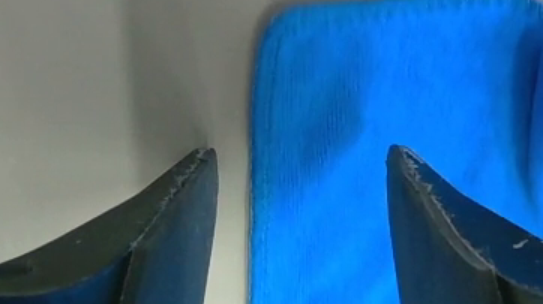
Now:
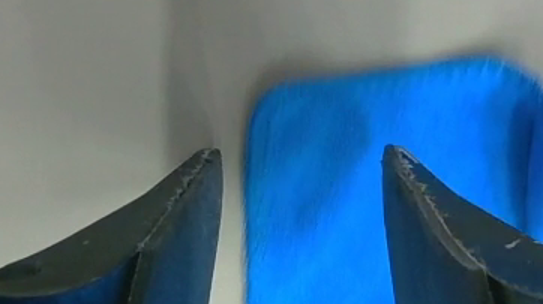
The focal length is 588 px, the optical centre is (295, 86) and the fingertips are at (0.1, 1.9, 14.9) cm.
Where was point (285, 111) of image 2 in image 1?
[293, 42]
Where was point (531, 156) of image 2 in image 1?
[538, 84]
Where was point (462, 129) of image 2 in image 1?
[470, 60]
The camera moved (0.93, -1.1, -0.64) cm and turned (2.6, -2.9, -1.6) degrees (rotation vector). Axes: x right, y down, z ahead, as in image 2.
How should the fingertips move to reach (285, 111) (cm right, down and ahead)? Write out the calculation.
Match in image 1: (293, 42)
Lens distortion: small
With the camera's turn undone = (293, 42) rotated by (-2.6, 2.9, 1.6) degrees = (324, 69)
Shift in y = 69 - 111 = -42 px
Pixels from centre = 69 - 86 = -17 px
Depth = (focal length * move down - pixels from centre * move ahead) / shift = (588 * (-1.1) - (-17) * (-0.64)) / (-42) = (-646.8 - 10.88) / (-42) = -657.68 / (-42) = 15.7 cm
Right of the camera = (x - centre x) * depth / focal length = (285 - 295) * 15.7 / 588 = -0.3 cm
Down from the camera = (y - centre y) * depth / focal length = (111 - 86) * 15.7 / 588 = 0.7 cm
Offset = (right, down, depth) - fingertips = (-0.3, 0.7, 15.7) - (0.1, 1.9, 14.9) = (-0.4, -1.2, 0.8) cm
Between the fingers? maybe
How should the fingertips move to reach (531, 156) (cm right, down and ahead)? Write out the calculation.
Match in image 1: (538, 84)
Lens distortion: small
With the camera's turn undone = (538, 84) rotated by (-2.6, 2.9, 1.6) degrees = (574, 118)
Shift in x = 574 - 531 = 43 px
Pixels from centre = 574 - 295 = 279 px
Depth = (focal length * move right - pixels from centre * move ahead) / shift = (588 * 0.93 - 279 * (-0.64)) / 43 = (546.84 - (-178.56)) / 43 = 725.4 / 43 = 16.9 cm
Right of the camera = (x - centre x) * depth / focal length = (531 - 295) * 16.9 / 588 = 6.8 cm
Down from the camera = (y - centre y) * depth / focal length = (156 - 86) * 16.9 / 588 = 2.0 cm
Offset = (right, down, depth) - fingertips = (6.8, 2.0, 16.9) - (0.1, 1.9, 14.9) = (6.7, 0.1, 2.0) cm
Between the fingers? no
